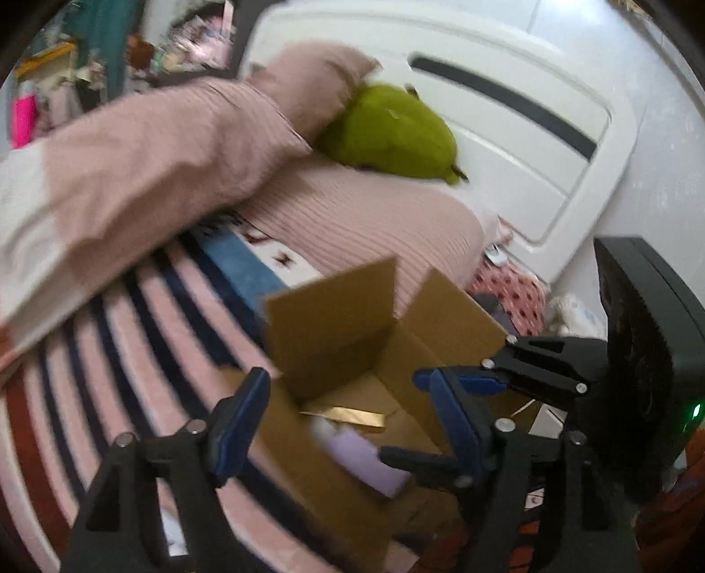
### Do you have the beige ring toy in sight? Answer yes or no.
no

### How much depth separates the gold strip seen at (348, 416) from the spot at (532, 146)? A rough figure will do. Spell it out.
twenty centimetres

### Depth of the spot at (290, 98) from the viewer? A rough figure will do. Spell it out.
thirty-nine centimetres

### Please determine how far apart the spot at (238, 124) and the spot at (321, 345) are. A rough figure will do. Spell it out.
thirty-seven centimetres

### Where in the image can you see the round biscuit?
not in this picture

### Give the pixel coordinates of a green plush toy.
(392, 130)

